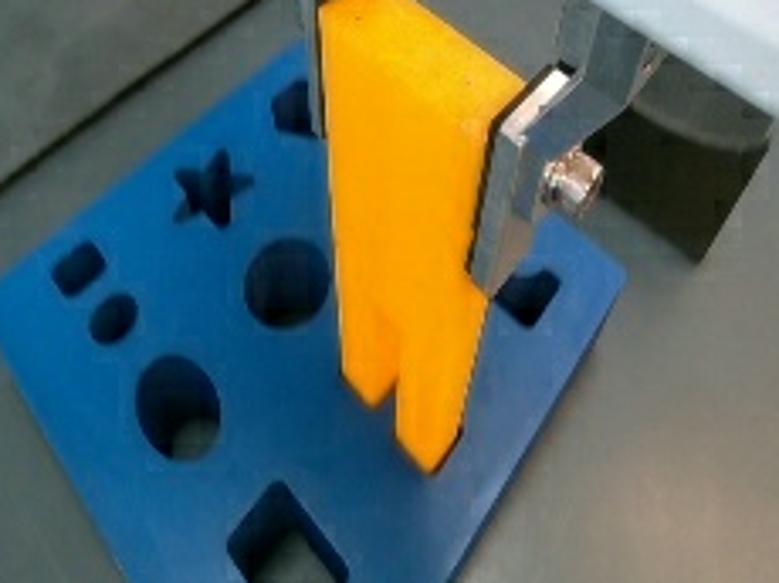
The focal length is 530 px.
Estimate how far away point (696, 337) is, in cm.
29.7
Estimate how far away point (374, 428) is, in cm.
22.1
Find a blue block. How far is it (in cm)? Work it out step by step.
Pixel: (194, 296)
Endpoints: (47, 244), (480, 529)
Apparent span = √((480 - 47)² + (529 - 244)²) = 518 px
Real span ≈ 23.0 cm
Depth = focal length × real span / apparent span = 530 × 23.0 / 518 = 23.5 cm
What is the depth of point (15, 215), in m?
0.34
